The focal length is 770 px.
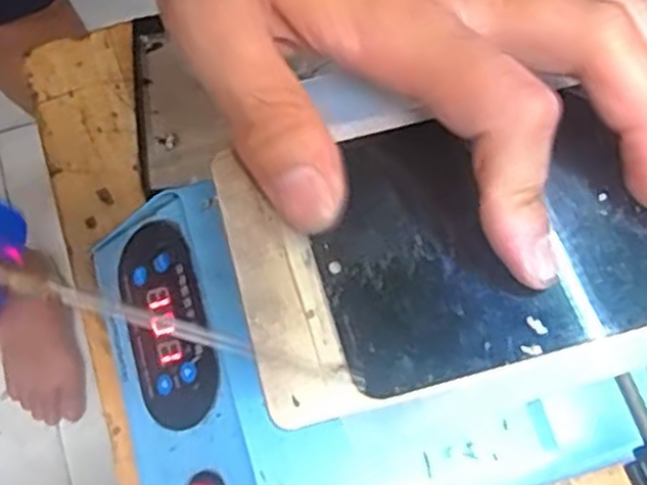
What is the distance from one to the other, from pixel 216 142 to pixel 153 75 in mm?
51

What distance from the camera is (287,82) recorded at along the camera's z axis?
203 mm

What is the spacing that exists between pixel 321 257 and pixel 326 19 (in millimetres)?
63

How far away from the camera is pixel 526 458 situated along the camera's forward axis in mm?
243

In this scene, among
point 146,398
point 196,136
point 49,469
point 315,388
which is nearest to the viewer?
point 315,388

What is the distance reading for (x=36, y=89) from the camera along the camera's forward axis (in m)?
0.376

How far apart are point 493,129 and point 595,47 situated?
3.6 cm

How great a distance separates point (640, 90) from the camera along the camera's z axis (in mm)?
201

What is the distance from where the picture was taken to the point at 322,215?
8.00 inches

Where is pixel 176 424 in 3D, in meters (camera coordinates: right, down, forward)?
(-0.051, 0.063, 0.265)

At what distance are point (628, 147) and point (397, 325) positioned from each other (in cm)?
7.7

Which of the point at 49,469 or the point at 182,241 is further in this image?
the point at 49,469

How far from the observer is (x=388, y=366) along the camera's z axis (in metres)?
0.195

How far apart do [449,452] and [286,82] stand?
4.83 inches

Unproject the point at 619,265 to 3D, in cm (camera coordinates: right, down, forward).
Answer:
(7.8, 0.6, 20.9)

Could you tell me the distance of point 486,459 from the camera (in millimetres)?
241

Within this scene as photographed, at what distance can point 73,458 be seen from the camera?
37.79 inches

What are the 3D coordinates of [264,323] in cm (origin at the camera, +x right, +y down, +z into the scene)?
(-1.6, 2.1, 20.0)

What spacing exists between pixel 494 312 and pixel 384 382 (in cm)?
3.4

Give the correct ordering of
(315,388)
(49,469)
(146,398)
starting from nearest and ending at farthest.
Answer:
1. (315,388)
2. (146,398)
3. (49,469)

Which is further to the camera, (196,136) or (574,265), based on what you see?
(196,136)

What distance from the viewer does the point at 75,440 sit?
3.172ft

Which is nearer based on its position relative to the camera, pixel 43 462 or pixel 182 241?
pixel 182 241
